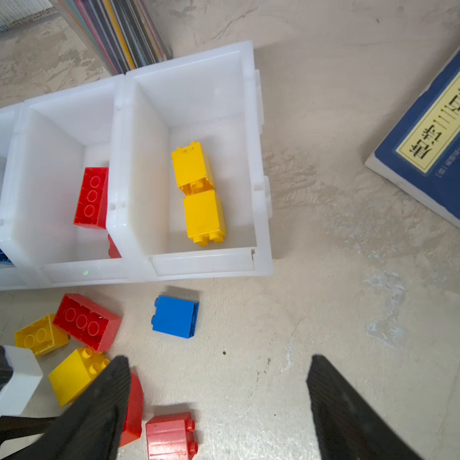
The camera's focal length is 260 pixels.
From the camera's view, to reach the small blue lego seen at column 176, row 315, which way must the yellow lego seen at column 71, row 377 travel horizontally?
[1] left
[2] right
[2] right
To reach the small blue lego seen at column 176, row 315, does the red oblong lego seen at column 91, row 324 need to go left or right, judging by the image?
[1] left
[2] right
[2] right
